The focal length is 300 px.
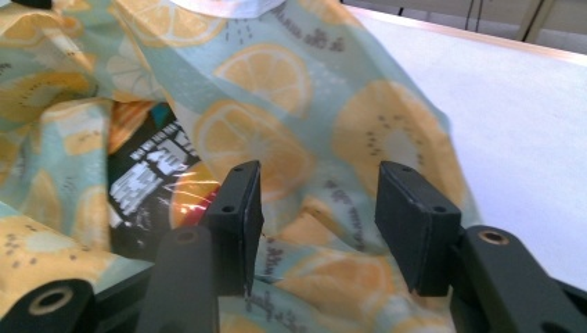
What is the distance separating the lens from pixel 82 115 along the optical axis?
0.165 meters

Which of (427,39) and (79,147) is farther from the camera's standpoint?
(427,39)

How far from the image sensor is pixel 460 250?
6.9 centimetres

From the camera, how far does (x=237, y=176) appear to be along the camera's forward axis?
8.9 centimetres

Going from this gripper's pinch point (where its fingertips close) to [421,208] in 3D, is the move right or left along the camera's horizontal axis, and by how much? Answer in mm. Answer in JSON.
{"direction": "right", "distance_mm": 22}

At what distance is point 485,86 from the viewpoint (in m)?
0.264

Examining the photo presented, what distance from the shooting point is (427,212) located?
70mm

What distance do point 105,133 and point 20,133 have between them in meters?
0.067

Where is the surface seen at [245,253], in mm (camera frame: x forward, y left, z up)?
(73, 12, -21)

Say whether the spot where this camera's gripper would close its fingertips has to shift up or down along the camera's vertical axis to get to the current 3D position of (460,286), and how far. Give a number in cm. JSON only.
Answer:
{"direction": "down", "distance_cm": 2.0}

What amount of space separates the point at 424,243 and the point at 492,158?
179 millimetres

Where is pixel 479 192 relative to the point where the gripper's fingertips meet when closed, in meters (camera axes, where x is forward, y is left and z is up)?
(0.083, -0.113, -0.010)

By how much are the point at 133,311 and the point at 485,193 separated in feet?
0.675

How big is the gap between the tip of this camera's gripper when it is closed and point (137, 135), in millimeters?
97

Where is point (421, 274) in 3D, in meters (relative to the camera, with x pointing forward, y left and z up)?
(0.072, -0.031, -0.026)

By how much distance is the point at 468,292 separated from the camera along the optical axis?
0.209 ft

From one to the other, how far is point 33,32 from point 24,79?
2.6 centimetres

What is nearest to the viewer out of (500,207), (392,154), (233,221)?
(233,221)

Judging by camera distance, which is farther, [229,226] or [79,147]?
[79,147]

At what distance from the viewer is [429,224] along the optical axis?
69 millimetres

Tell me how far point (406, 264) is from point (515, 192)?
0.524 ft

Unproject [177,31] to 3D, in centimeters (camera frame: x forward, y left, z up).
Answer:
(11.5, 4.4, 5.2)

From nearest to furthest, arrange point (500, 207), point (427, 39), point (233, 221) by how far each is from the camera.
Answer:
point (233, 221)
point (500, 207)
point (427, 39)

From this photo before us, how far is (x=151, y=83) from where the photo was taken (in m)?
0.165

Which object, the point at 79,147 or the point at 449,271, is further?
the point at 79,147

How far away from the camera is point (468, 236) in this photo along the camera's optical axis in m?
0.066

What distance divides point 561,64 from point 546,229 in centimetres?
18.9
